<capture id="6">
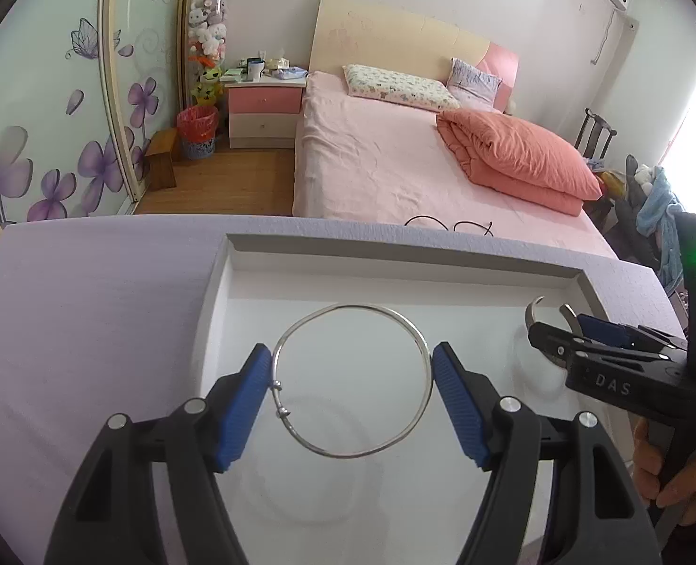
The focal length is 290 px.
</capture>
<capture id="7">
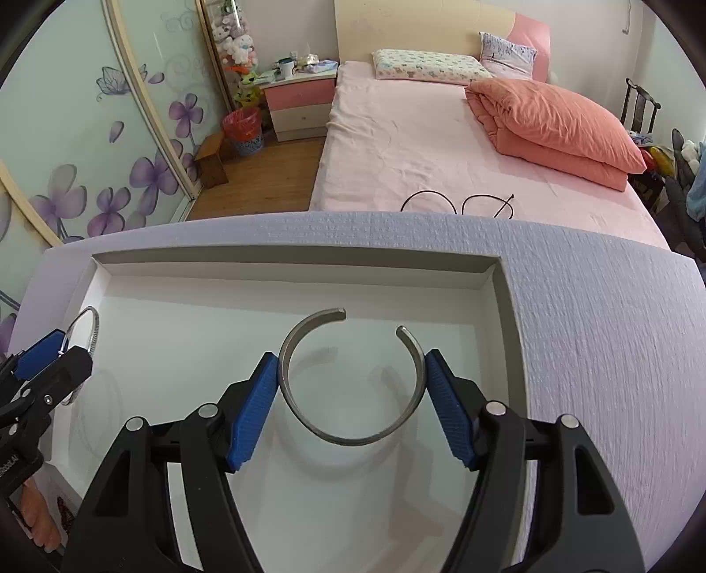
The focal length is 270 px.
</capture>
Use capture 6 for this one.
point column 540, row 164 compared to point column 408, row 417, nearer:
point column 408, row 417
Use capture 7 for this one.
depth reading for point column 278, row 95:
131.6 cm
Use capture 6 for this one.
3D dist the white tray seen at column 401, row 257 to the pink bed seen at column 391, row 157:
86.7 cm
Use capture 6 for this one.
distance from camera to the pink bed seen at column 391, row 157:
94.5 cm
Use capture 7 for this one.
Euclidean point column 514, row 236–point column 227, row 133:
178.8 cm
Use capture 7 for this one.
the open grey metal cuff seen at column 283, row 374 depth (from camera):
11.3 cm
